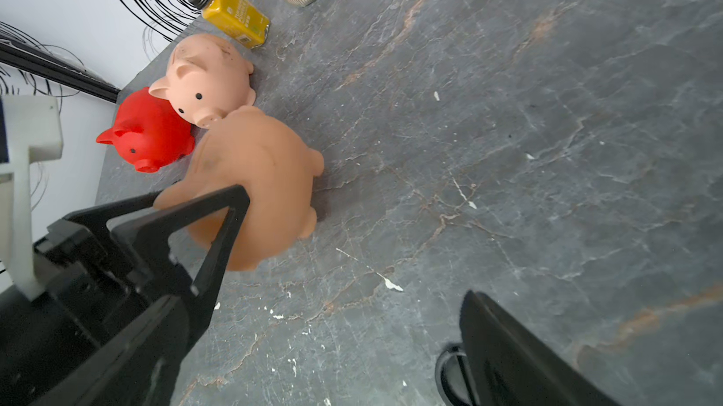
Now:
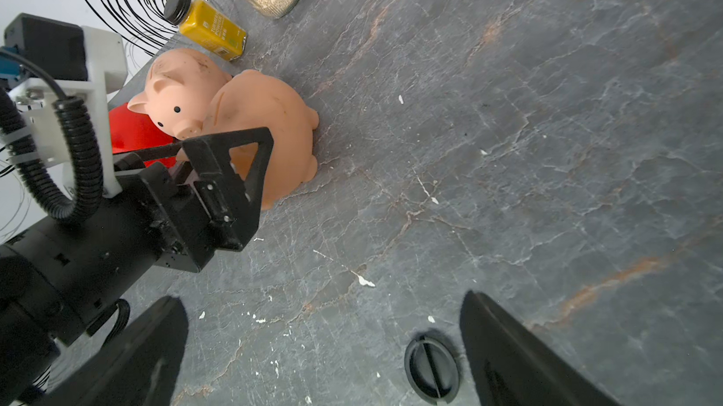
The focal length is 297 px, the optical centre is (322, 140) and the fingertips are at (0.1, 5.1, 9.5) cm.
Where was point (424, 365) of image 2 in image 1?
[457, 378]
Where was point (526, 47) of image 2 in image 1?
[583, 45]
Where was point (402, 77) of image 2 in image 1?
[439, 72]
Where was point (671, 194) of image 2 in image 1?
out of view
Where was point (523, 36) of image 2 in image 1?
[580, 33]
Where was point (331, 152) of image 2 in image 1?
[357, 148]
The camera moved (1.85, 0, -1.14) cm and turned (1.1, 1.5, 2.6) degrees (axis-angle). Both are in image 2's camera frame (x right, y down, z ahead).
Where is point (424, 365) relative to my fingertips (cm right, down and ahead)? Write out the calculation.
Same point in image 1: (457, 378)
Lens distortion: small
Without the rotation = (457, 378) rotated by (-1.1, -1.5, -2.6) degrees = (460, 378)
Disparity in x = 460 − 424 = 36 px
Pixels from centre = 460 − 322 = 138 px
Depth = (focal length × move right − pixels from centre × move ahead) ÷ disparity = (297 × 1.85 − 138 × (-1.14)) ÷ 36 = (549.45 − (-157.32)) ÷ 36 = 706.77 ÷ 36 = 19.6 cm
Right of the camera ≈ 6.8 cm
Down from the camera ≈ 13.9 cm
Offset = (right, down, depth) − fingertips = (6.8, 13.9, 19.6) − (0.1, 5.1, 9.5) = (6.7, 8.8, 10.1) cm
Between the fingers? no
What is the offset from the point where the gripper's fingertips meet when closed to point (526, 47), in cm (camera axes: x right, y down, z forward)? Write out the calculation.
Same point in image 1: (583, 45)
Lens distortion: small
Without the rotation = (583, 45) rotated by (-1.1, -1.5, -2.6) degrees = (564, 42)
Disparity in x = 564 − 526 = 38 px
Pixels from centre = 564 − 322 = 242 px
Depth = (focal length × move right − pixels from centre × move ahead) ÷ disparity = (297 × 1.85 − 242 × (-1.14)) ÷ 38 = (549.45 − (-275.88)) ÷ 38 = 825.33 ÷ 38 = 21.7 cm
Right of the camera ≈ 15.0 cm
Down from the camera ≈ -6.3 cm
Offset = (right, down, depth) − fingertips = (15.0, -6.3, 21.7) − (0.1, 5.1, 9.5) = (14.9, -11.4, 12.2) cm
Between the fingers? no
